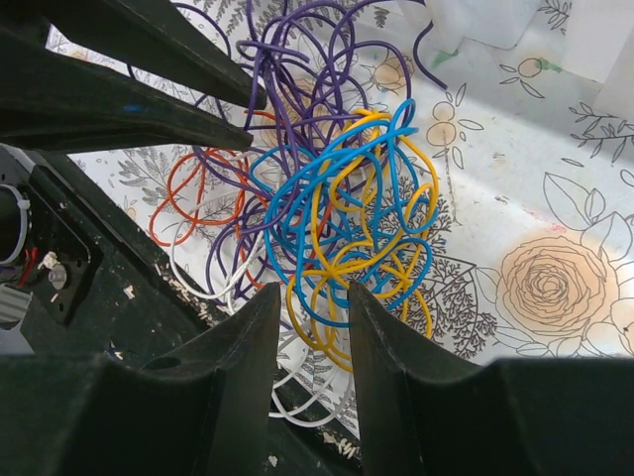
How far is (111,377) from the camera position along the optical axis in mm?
35

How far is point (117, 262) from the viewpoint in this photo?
0.282m

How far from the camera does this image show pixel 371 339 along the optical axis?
91 millimetres

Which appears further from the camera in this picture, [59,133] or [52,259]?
[52,259]

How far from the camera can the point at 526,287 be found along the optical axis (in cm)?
15.4

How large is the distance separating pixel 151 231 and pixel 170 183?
35 mm

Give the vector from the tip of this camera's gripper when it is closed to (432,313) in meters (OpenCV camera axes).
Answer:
(0.052, 0.012, 0.022)

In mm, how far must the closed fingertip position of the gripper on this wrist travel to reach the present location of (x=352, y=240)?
37

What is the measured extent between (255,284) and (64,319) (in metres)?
0.186

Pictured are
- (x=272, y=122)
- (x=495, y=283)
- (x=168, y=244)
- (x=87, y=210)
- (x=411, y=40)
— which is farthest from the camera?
(x=87, y=210)

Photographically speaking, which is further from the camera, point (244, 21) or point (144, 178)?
point (144, 178)

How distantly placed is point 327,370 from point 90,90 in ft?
0.502

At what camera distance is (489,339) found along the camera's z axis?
0.160 meters

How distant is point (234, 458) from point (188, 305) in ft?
0.650

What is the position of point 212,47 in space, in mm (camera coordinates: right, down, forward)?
(-34, -62, 124)

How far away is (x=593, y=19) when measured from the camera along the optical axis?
0.134m

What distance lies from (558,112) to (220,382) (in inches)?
6.32

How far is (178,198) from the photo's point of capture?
0.809ft

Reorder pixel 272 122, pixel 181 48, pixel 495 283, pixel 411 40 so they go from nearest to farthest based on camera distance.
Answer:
pixel 181 48 < pixel 495 283 < pixel 411 40 < pixel 272 122

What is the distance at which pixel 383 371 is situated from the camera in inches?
2.76

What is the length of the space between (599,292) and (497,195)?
0.169 ft

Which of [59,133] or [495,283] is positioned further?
[495,283]

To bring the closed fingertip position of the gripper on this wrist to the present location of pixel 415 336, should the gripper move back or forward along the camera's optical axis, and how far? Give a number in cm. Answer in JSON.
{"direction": "back", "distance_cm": 5.7}

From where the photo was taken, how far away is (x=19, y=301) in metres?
0.327

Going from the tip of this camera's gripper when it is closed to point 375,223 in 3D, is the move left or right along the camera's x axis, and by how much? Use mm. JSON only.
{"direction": "right", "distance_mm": 27}

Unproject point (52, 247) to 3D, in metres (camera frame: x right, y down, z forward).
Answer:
(-0.211, 0.004, 0.307)

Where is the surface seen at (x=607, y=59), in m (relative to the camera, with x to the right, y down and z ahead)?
(0.106, -0.067, 0.141)
